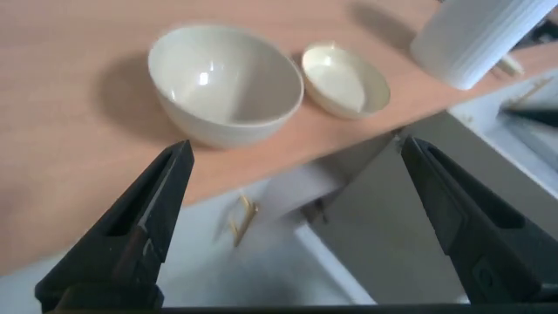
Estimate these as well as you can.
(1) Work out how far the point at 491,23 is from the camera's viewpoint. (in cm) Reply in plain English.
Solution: Roughly 47.6 centimeters from the viewpoint.
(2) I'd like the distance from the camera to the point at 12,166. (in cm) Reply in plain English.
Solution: I'd say 22.0 centimeters.
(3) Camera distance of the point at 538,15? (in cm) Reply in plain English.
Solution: The depth is 46.2 centimeters.
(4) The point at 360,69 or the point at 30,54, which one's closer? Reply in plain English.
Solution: I'd say the point at 30,54.
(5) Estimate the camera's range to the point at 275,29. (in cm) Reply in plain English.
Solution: The depth is 50.8 centimeters.
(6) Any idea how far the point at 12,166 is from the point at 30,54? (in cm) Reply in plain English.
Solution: 14.8 centimeters or so.
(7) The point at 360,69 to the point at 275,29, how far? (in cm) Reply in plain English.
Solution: Just about 16.8 centimeters.
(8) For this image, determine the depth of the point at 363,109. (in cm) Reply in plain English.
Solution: Roughly 42.8 centimeters from the viewpoint.
